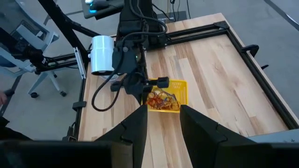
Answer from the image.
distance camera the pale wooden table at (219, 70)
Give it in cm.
64.8 cm.
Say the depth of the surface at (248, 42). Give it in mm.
1848 mm.
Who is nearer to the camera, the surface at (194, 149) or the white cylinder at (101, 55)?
The surface at (194, 149).
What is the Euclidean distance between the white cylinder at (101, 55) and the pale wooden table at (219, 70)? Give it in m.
0.497 m.
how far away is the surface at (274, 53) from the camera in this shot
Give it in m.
1.702 m.
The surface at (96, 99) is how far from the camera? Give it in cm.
65.8 cm.
